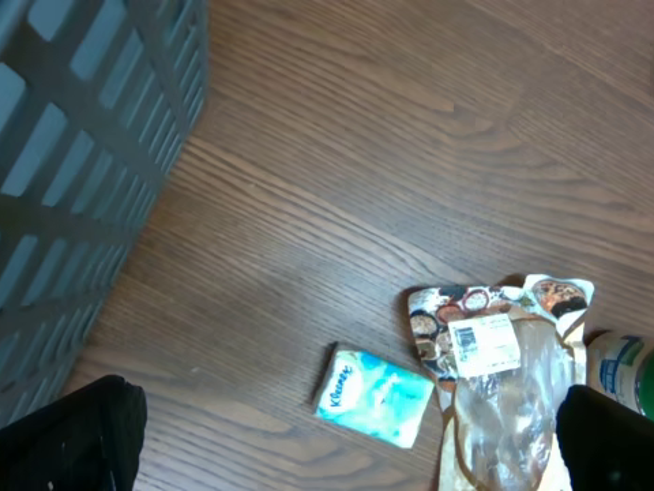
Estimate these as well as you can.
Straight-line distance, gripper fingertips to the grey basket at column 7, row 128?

The grey basket lies roughly 10.3 centimetres from the fingertips.

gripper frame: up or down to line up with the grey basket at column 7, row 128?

For pointing at the grey basket at column 7, row 128, the required vertical shift in gripper coordinates is up.

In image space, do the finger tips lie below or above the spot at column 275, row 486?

The finger tips appear above the spot at column 275, row 486 in the picture.

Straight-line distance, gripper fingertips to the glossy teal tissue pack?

The glossy teal tissue pack lies roughly 22.7 centimetres from the fingertips.

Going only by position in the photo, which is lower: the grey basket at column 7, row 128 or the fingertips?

The fingertips are lower in the photo.

